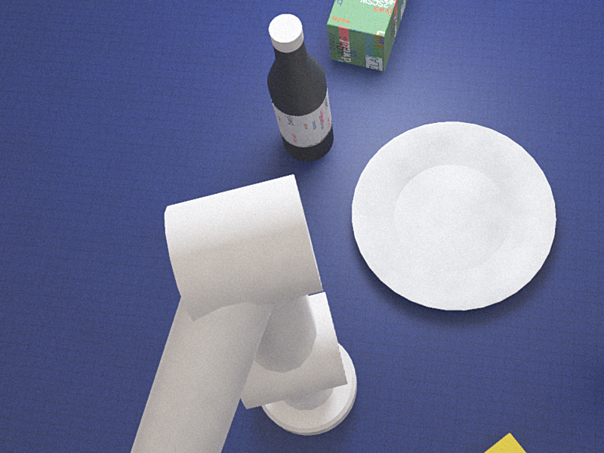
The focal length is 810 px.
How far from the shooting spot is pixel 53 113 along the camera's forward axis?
1.001 metres

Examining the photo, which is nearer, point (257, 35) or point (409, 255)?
point (409, 255)

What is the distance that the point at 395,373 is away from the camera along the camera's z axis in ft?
2.800

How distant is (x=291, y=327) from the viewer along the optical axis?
0.580 metres

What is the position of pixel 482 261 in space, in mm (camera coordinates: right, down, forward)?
(197, 38, 880)

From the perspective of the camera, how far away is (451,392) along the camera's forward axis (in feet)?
2.760

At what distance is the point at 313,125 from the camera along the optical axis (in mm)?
865

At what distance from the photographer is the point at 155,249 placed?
92.7cm

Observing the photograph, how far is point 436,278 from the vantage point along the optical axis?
2.871 ft

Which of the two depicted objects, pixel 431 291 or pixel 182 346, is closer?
pixel 182 346

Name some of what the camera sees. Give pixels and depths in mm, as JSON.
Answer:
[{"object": "plate", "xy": [454, 216], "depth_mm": 901}, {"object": "bottle", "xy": [299, 93], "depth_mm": 804}]

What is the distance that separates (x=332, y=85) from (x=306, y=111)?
0.158 metres

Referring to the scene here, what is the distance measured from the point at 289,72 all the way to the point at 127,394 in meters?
0.387

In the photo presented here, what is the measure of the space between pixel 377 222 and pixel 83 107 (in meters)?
0.395

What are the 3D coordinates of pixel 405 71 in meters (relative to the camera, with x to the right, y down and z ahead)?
(0.125, -0.187, 0.972)

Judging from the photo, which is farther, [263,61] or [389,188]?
[263,61]

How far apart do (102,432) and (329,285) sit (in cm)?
29.0

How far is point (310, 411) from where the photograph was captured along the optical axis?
2.671 ft
